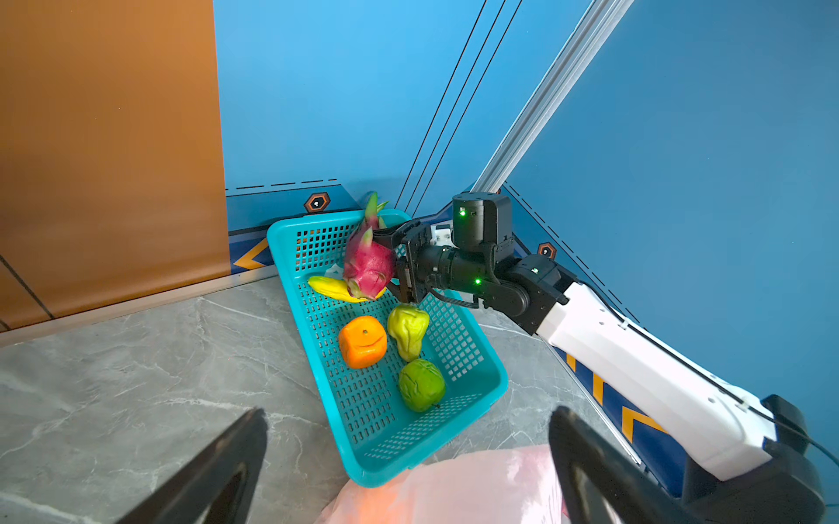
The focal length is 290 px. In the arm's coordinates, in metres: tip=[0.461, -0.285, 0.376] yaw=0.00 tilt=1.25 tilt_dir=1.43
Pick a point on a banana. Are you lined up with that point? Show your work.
Banana: at (331, 288)
Where the gripper would land, going straight down: (285, 522)
Offset right in the image ≈ -0.005 m (measured parallel to the ground, though from here the point appears right of the landing spot)
Offset up in the image ≈ 0.283 m
Image right, in the arm's axes = (cos(yaw), sin(yaw)) = (cos(0.00), sin(0.00)) = (1.000, 0.000)
Image up, in the arm's axes = (-sin(yaw), cos(yaw)) = (0.000, 1.000)
Move = offset right × image right + offset up × image up = -0.005 × (1.000, 0.000) + 0.283 × (0.000, 1.000) = (-0.005, 0.283) m
Target = tip + move = (0.461, -0.285) + (-0.005, 0.283) = (0.456, -0.002) m
Length of the move = √((-0.005)² + 0.283²) = 0.283 m
Lined up (within 0.02 m)? 0.283 ≥ 0.02, so no
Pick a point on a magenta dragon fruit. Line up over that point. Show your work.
Magenta dragon fruit: at (367, 265)
Where the gripper would land, going straight down: (285, 522)
Offset right in the image ≈ 0.036 m
Offset up in the image ≈ 0.280 m
Image right, in the arm's axes = (cos(yaw), sin(yaw)) = (cos(0.00), sin(0.00)) = (1.000, 0.000)
Image up, in the arm's axes = (-sin(yaw), cos(yaw)) = (0.000, 1.000)
Move = offset right × image right + offset up × image up = 0.036 × (1.000, 0.000) + 0.280 × (0.000, 1.000) = (0.036, 0.280) m
Target = tip + move = (0.461, -0.285) + (0.036, 0.280) = (0.497, -0.005) m
Length of the move = √(0.036² + 0.280²) = 0.282 m
Lined up before moving (within 0.02 m)? 0.282 ≥ 0.02, so no
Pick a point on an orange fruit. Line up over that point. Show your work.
Orange fruit: at (363, 342)
Where the gripper would land, going straight down: (285, 522)
Offset right in the image ≈ 0.054 m
Offset up in the image ≈ 0.191 m
Image right, in the arm's axes = (cos(yaw), sin(yaw)) = (cos(0.00), sin(0.00)) = (1.000, 0.000)
Image up, in the arm's axes = (-sin(yaw), cos(yaw)) = (0.000, 1.000)
Move = offset right × image right + offset up × image up = 0.054 × (1.000, 0.000) + 0.191 × (0.000, 1.000) = (0.054, 0.191) m
Target = tip + move = (0.461, -0.285) + (0.054, 0.191) = (0.515, -0.094) m
Length of the move = √(0.054² + 0.191²) = 0.198 m
Lined up before moving (within 0.02 m)? 0.198 ≥ 0.02, so no
